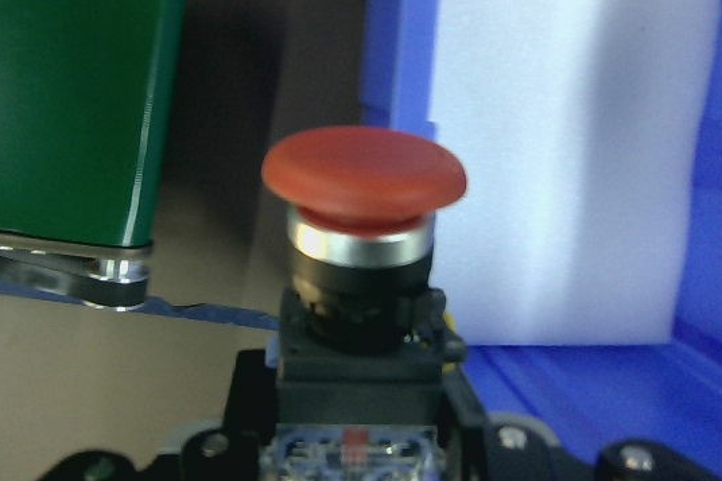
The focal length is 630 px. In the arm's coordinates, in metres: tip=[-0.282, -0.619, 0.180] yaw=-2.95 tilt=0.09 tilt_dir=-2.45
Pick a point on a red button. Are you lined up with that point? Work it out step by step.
Red button: pixel (356, 179)
Spot straight below the gripper: (343, 385)
Gap right in the picture: about -0.002 m
Gap up in the picture: about 0.056 m
Picture right, in the arm's axes = (cos(yaw), sin(yaw)) = (cos(-2.95), sin(-2.95)) = (-0.982, -0.190)
Picture up, in the arm's axes = (-sin(yaw), cos(yaw)) = (0.190, -0.982)
Move = gap right * picture right + gap up * picture up = -0.002 * (-0.982, -0.190) + 0.056 * (0.190, -0.982) = (0.013, -0.055) m
Goal = tip + move = (-0.282, -0.619) + (0.013, -0.055) = (-0.269, -0.674) m
Distance to move = sqrt(0.013^2 + (-0.055)^2) = 0.057 m
Lined up (within 0.02 m)? 0.057 >= 0.02, so no
